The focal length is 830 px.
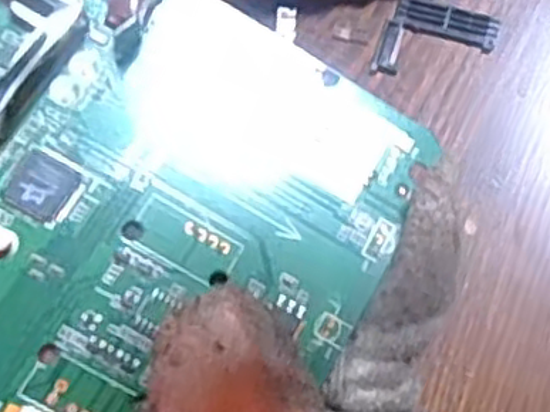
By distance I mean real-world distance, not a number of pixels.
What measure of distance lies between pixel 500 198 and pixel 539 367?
53 mm

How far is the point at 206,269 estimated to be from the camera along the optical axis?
16.8 cm

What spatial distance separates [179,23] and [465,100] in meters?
0.121

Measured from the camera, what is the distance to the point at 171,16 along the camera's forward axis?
17.5 cm

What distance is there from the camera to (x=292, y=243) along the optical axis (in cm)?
17.0

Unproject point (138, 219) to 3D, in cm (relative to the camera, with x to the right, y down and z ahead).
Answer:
(-2.5, 0.2, 16.8)

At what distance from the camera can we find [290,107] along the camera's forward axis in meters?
0.175

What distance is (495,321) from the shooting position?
0.251 m

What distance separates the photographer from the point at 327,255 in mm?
170

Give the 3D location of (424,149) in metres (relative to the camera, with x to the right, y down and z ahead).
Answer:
(0.033, -0.012, 0.176)

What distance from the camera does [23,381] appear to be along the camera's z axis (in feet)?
0.531

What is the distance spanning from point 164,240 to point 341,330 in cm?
3.9

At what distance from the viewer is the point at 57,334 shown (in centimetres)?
16.4

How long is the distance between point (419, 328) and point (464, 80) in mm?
111

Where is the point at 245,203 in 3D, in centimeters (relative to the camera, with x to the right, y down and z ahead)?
(-0.5, -0.1, 17.0)

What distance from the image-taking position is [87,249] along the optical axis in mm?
167
